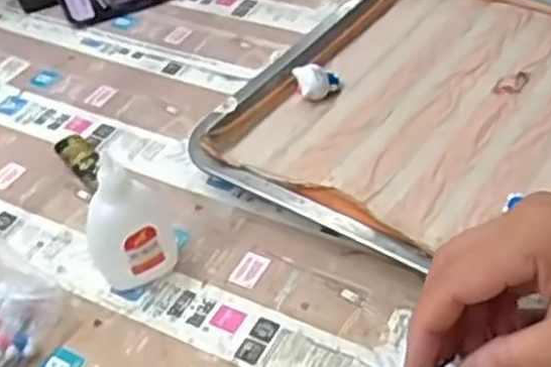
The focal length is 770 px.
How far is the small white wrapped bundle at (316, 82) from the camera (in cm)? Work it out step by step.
Endpoints: (298, 90), (337, 75)
True size ≈ 3.0 cm
Size in pixels = √((337 - 298)² + (90 - 75)²) = 42 px
Depth = focal length · true size / size in pixels = 770 · 3.0 / 42 = 55.0 cm
